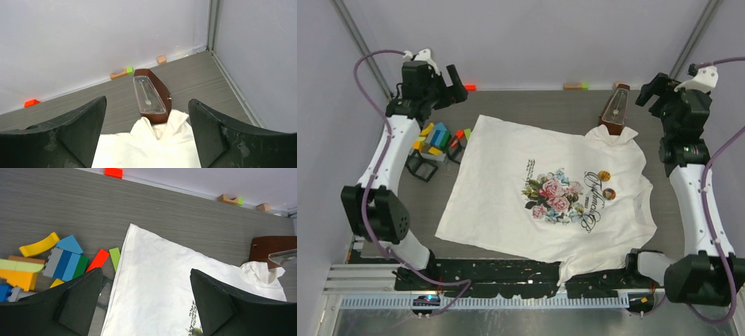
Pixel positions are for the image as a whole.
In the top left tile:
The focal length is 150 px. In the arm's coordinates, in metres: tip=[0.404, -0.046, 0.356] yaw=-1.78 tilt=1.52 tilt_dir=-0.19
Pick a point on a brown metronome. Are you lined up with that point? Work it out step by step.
Brown metronome: pixel (150, 94)
Spot straight below the gripper: (180, 162)
Error right in the picture ≈ -0.045 m
Error up in the picture ≈ 0.136 m
Picture right, in the arm's axes = (cos(yaw), sin(yaw)) = (cos(-1.78), sin(-1.78)) = (-0.208, -0.978)
Picture up, in the arm's axes = (-sin(yaw), cos(yaw)) = (0.978, -0.208)
Move = error right * picture right + error up * picture up = -0.045 * (-0.208, -0.978) + 0.136 * (0.978, -0.208) = (0.142, 0.016) m
New position = tip + move = (0.404, -0.046) + (0.142, 0.016) = (0.546, -0.030) m
Length of the move = sqrt(0.142^2 + 0.016^2) = 0.143 m
Lined up (within 0.02 m)? 0.143 >= 0.02, so no
